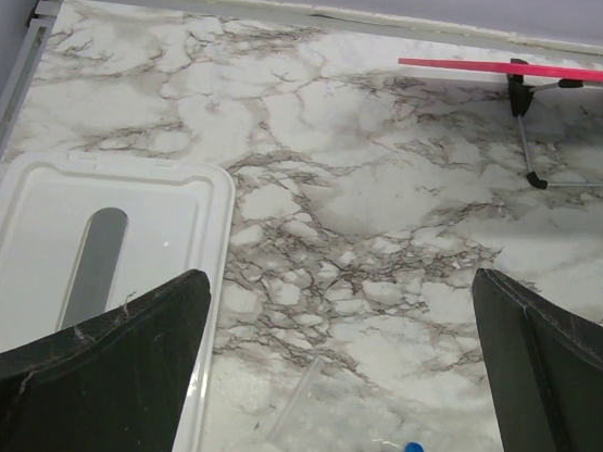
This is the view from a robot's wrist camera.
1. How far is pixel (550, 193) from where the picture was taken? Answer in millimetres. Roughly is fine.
501 millimetres
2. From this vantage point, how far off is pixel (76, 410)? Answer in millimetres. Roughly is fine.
85 millimetres
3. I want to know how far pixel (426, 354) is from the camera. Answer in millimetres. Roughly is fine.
431 millimetres
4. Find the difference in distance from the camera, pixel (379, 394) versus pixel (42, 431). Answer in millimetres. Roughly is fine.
340 millimetres
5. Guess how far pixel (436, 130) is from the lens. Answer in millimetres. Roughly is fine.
531 millimetres
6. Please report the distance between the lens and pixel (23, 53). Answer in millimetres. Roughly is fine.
579 millimetres
